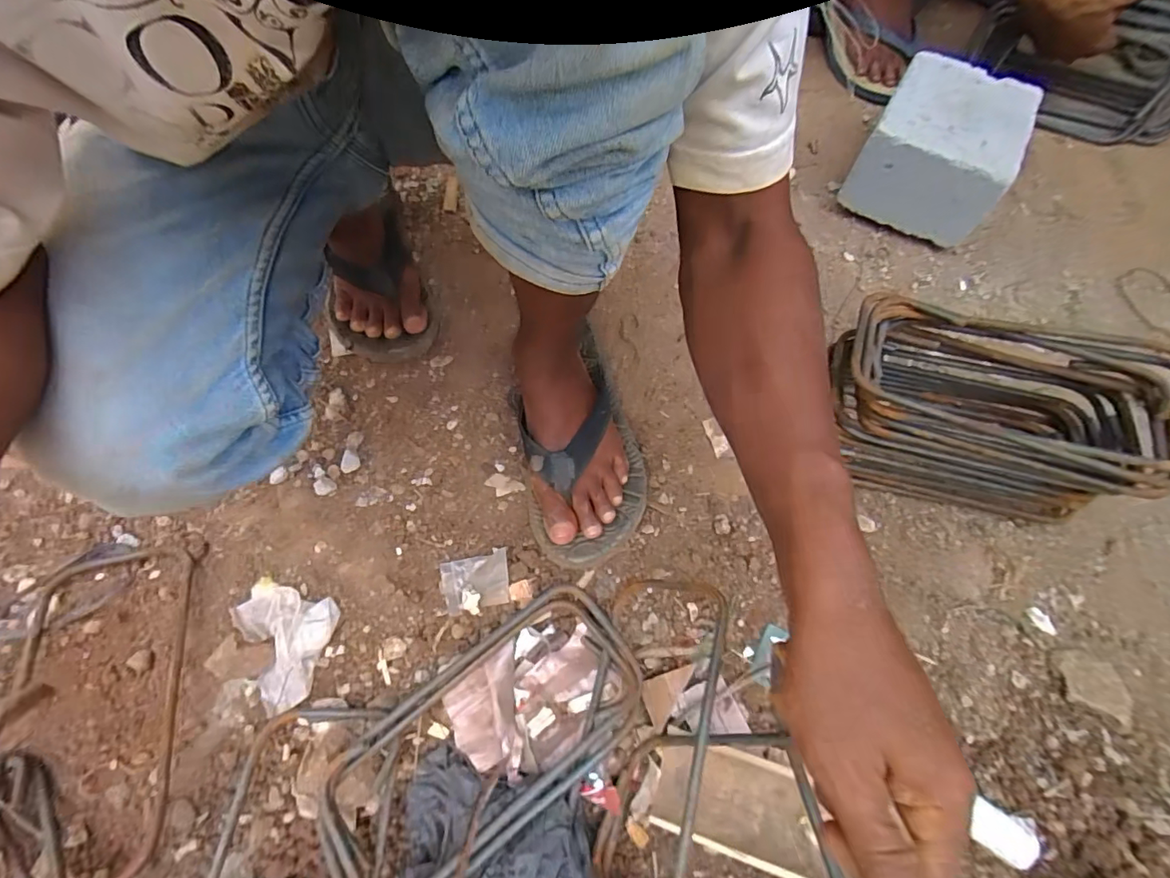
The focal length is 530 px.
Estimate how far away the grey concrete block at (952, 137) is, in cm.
64.2
